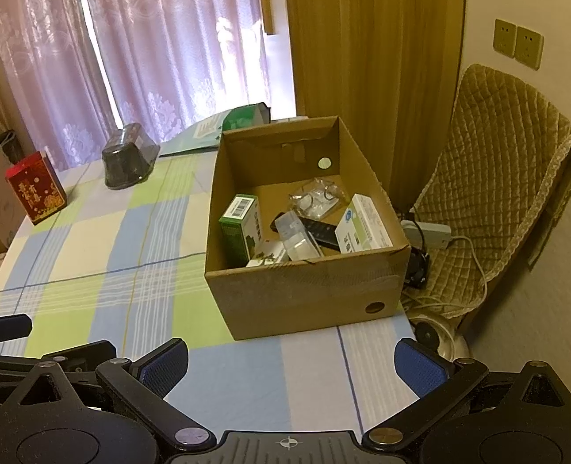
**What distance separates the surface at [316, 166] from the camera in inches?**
around 24.5 in

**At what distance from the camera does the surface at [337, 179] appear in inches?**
around 24.8 in

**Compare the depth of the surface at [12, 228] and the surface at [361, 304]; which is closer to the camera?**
the surface at [361, 304]

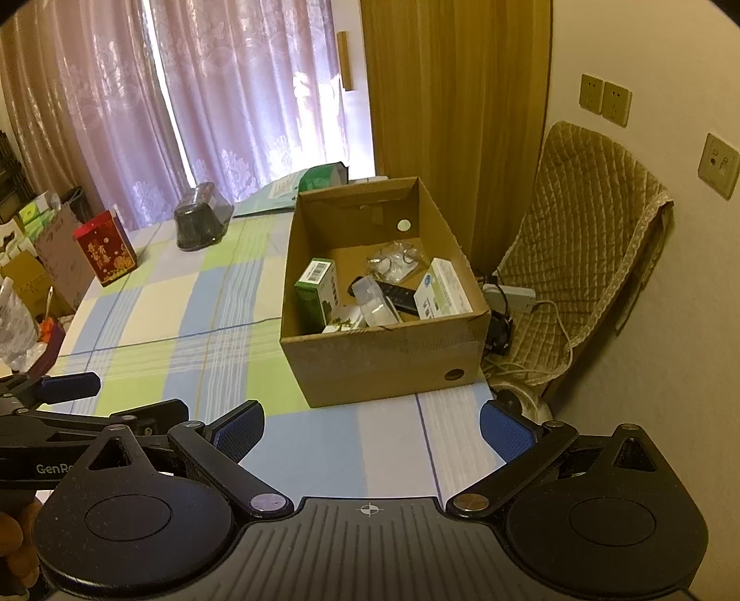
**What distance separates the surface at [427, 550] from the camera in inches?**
around 1.7 in

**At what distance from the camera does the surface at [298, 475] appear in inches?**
around 14.1 in

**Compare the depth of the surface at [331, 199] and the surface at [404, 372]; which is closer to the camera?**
the surface at [404, 372]

